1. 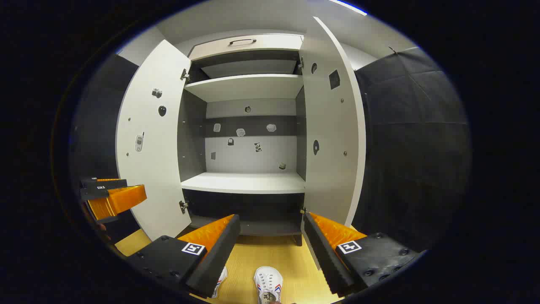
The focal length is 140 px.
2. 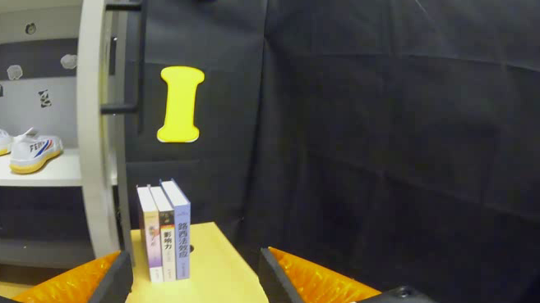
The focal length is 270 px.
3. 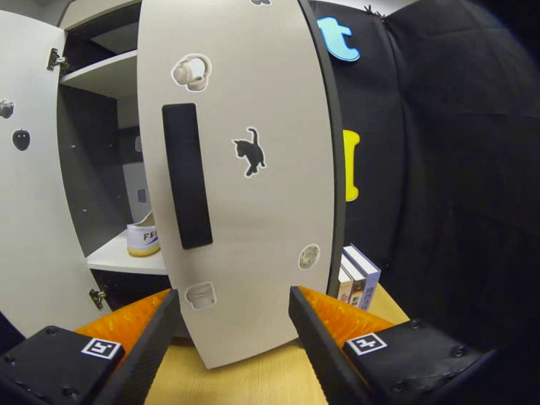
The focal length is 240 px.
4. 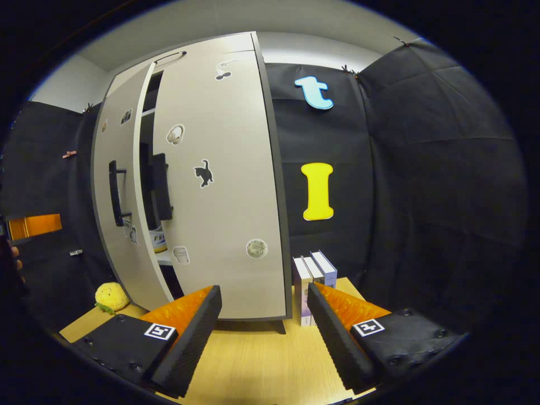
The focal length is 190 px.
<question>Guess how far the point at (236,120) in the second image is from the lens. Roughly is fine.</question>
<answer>approx. 41 inches</answer>
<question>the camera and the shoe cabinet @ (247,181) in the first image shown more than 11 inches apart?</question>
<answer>yes</answer>
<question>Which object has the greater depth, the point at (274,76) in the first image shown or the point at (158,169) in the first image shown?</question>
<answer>the point at (274,76) in the first image shown</answer>
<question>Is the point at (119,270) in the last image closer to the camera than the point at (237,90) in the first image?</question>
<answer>yes</answer>
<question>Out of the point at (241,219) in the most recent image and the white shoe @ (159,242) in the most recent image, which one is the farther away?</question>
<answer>the white shoe @ (159,242) in the most recent image</answer>
